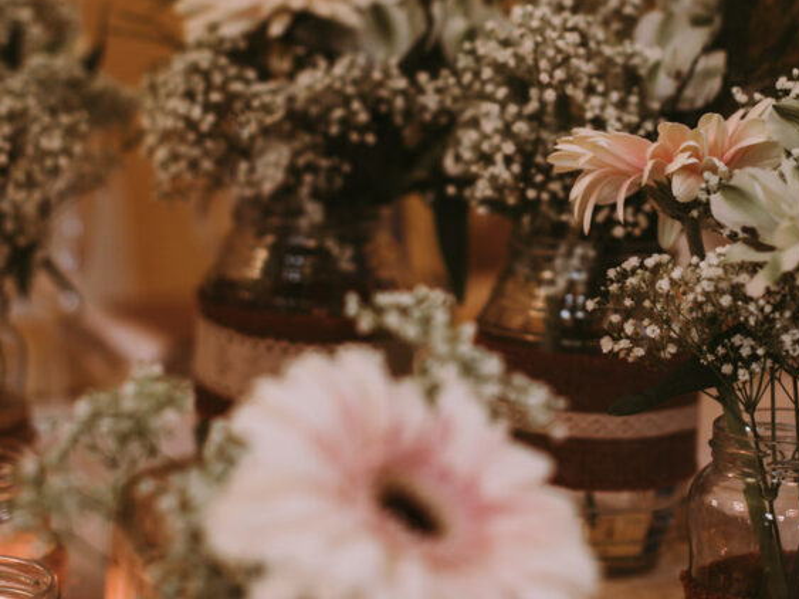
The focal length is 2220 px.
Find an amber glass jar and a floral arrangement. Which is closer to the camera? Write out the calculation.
Amber glass jar: pixel (589, 383), depth: about 83.7 cm
Floral arrangement: pixel (355, 508), depth: about 55.2 cm
Compare the depths: 55.2 < 83.7
Answer: floral arrangement
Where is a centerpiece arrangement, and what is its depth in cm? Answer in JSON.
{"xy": [610, 85], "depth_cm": 84.6}
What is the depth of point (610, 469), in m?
0.84
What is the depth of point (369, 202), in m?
0.92
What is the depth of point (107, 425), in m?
0.61
